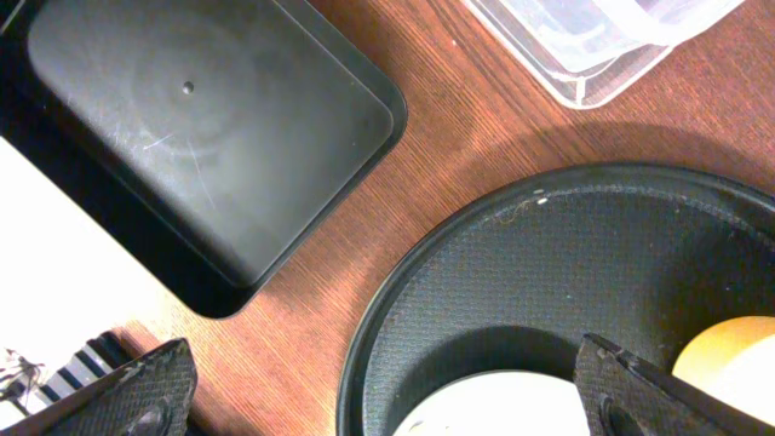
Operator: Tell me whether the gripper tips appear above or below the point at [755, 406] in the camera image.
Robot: above
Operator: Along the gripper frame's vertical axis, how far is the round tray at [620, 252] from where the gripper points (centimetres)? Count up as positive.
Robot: -6.4
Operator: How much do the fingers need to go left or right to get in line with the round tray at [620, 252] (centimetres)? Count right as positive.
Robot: 15.6
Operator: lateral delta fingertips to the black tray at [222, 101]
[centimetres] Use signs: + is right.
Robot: -11.5
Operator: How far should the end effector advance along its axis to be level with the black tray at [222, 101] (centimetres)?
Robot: 20.7
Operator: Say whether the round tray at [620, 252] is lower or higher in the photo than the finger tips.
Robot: higher
